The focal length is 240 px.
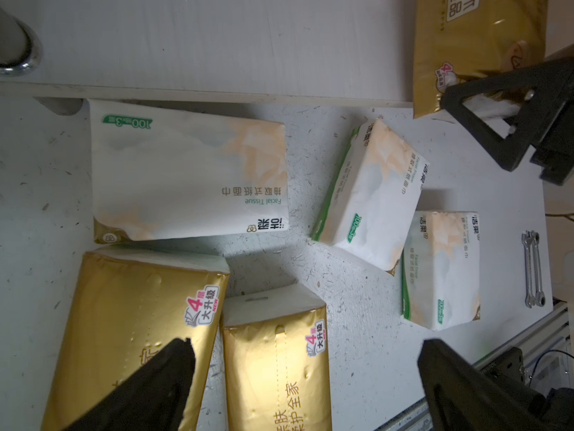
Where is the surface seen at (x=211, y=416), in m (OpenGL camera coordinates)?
(-0.070, -0.179, -0.235)

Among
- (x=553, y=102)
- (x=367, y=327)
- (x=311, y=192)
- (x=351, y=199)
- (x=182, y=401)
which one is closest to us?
(x=182, y=401)

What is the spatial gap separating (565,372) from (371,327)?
1.833 ft

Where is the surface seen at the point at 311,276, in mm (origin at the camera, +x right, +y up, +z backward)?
(29, -65, -271)

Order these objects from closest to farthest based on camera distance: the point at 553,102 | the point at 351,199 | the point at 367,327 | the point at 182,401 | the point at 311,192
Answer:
1. the point at 182,401
2. the point at 553,102
3. the point at 351,199
4. the point at 311,192
5. the point at 367,327

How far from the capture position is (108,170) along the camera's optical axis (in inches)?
6.42

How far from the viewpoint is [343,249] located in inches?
8.95

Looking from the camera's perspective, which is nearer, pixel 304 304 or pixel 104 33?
pixel 104 33

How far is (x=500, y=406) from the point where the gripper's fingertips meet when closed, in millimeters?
60

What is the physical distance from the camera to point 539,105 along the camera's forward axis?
0.143 m

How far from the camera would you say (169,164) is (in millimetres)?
173

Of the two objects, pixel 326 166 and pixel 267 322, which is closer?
pixel 267 322

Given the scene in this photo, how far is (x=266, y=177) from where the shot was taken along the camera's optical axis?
0.643 feet

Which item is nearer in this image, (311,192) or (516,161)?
(516,161)

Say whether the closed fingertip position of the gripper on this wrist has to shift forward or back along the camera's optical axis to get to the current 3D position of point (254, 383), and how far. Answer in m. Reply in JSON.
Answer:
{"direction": "forward", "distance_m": 0.082}

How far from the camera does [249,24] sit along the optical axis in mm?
183

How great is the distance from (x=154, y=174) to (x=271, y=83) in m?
0.106

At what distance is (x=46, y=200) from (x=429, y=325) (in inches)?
15.08

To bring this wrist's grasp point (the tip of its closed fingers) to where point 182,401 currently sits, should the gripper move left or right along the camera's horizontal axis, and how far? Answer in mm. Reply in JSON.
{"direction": "left", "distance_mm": 48}

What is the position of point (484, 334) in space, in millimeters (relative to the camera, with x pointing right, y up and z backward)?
(332, -187, -375)

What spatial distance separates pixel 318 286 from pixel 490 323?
0.344 m

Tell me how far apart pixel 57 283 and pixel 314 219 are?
0.731 ft

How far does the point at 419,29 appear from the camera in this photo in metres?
0.212

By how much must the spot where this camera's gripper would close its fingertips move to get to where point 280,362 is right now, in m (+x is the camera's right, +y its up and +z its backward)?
(-0.013, -0.053, -0.087)

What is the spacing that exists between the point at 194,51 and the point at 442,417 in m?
0.226

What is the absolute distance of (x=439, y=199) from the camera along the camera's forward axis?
1.127ft

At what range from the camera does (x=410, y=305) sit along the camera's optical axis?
299mm
